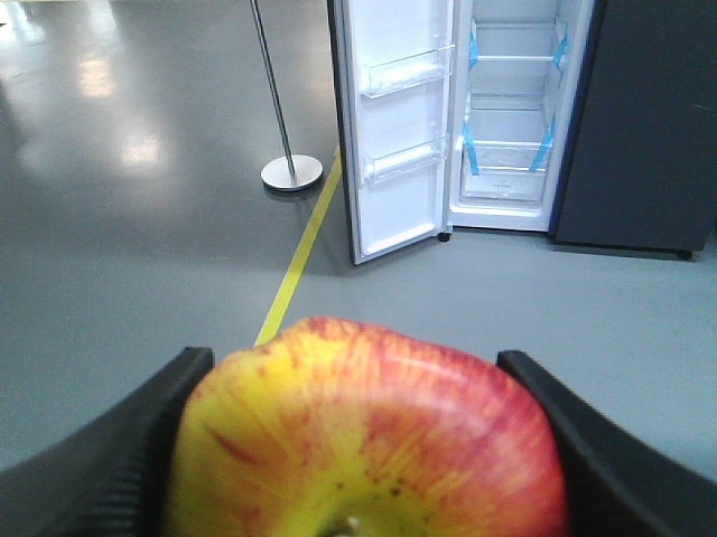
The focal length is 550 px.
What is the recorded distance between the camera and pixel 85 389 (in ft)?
5.268

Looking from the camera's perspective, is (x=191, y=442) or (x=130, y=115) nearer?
(x=191, y=442)

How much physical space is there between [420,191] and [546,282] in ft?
1.667

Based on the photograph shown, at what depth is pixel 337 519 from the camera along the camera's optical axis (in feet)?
0.277

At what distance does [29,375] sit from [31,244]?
72.9 centimetres

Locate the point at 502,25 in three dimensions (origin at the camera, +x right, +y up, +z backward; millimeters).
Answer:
(524, 811, -1992)

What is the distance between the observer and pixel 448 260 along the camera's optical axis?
1943 millimetres

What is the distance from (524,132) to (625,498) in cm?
218.9

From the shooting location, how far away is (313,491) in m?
0.083

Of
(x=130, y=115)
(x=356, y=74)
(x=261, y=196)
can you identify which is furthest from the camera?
(x=130, y=115)

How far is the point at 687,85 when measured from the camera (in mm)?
1505

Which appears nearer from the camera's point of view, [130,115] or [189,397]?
[189,397]

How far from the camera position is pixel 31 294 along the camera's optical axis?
1.963 meters

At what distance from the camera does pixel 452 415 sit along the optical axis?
84 millimetres

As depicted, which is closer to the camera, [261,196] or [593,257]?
[593,257]

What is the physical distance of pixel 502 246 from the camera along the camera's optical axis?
1976mm

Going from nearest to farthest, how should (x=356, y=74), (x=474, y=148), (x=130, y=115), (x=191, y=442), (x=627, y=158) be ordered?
(x=191, y=442) → (x=356, y=74) → (x=627, y=158) → (x=474, y=148) → (x=130, y=115)

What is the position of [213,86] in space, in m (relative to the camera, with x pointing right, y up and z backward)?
(-0.853, 0.981, -3.314)

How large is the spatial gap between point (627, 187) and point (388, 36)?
890 mm

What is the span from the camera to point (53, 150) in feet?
9.215

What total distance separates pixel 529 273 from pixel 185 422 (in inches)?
73.54

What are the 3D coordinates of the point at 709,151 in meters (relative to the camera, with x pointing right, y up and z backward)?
(1.020, 0.287, -1.605)

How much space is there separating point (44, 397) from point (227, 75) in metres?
2.382
